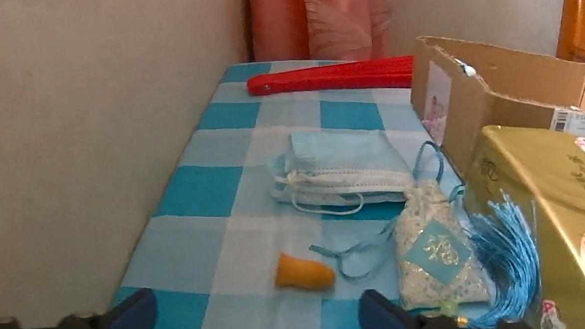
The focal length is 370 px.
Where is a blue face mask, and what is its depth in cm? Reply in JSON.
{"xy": [356, 169], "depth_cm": 21.0}
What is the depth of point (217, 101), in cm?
36.7
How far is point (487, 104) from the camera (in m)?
0.188
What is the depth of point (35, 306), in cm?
12.5
